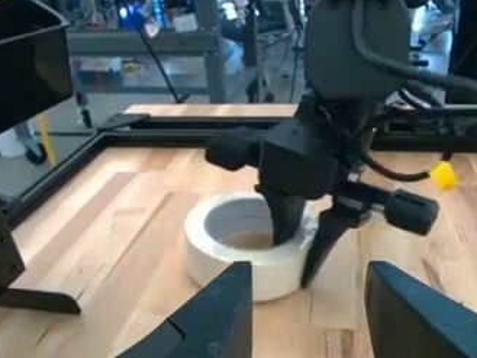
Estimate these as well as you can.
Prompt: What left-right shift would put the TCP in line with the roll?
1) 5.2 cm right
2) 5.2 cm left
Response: 2) 5.2 cm left

